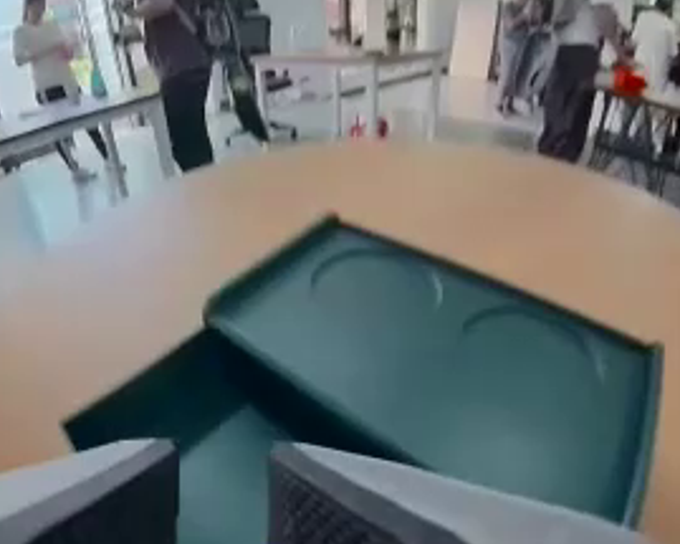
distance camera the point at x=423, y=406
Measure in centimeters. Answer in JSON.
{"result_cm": 18.5}
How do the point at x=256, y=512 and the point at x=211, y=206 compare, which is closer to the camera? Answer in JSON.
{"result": "point at x=256, y=512"}
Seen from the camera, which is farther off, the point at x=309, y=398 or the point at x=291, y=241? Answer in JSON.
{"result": "point at x=291, y=241"}
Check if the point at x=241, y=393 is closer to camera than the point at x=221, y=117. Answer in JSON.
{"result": true}
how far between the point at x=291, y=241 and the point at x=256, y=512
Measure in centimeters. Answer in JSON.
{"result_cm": 17.1}
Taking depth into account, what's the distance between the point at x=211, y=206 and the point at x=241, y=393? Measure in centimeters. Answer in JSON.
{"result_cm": 33.3}
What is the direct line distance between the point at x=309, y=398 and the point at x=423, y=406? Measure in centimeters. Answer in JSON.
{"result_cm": 5.5}
